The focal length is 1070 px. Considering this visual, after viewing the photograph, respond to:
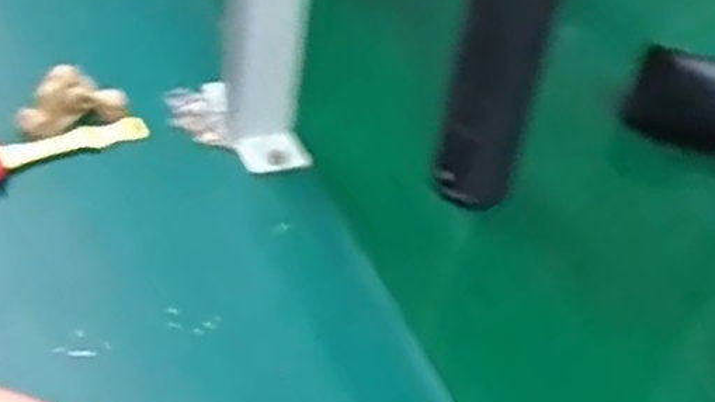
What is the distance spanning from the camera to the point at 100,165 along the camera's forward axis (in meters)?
0.668

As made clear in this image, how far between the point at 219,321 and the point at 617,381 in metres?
0.321

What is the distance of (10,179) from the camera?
0.647 m

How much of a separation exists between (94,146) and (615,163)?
381 mm

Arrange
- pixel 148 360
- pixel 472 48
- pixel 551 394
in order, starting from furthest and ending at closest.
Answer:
pixel 551 394, pixel 472 48, pixel 148 360

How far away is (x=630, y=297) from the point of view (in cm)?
76.9

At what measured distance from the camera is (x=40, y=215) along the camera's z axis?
0.622 metres

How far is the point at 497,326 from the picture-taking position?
75.1 cm

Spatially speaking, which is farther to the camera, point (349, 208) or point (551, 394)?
point (551, 394)

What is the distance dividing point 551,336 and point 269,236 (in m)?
0.234

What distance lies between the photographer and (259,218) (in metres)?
0.651

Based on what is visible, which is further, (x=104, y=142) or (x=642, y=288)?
(x=642, y=288)

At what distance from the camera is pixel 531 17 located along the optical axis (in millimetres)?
633

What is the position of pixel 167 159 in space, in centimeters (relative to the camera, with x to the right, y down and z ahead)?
(-12.2, -2.6, 68.2)

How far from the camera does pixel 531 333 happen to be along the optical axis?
0.754 m

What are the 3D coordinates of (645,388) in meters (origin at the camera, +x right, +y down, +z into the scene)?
(0.205, 0.134, 0.765)

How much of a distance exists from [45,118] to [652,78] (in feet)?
1.409

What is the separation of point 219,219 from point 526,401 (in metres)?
0.268

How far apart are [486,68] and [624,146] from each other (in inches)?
8.44

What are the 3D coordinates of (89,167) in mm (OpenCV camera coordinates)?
(-168, -21, 663)

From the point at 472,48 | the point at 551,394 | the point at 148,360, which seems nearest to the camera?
the point at 148,360

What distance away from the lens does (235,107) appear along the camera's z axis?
70.4 centimetres

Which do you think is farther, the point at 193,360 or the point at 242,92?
the point at 242,92
